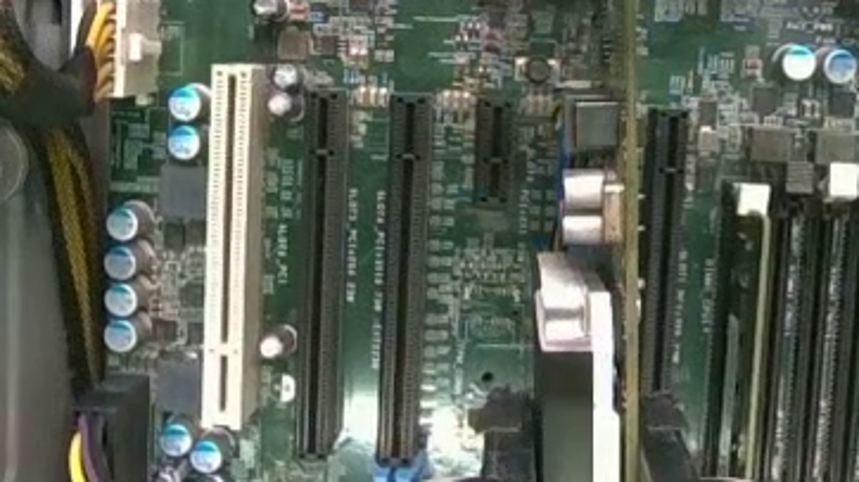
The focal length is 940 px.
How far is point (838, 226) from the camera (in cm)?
22.6
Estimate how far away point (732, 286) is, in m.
0.223
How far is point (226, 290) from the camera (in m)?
0.219
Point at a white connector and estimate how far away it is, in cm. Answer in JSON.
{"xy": [238, 84], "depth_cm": 21.3}
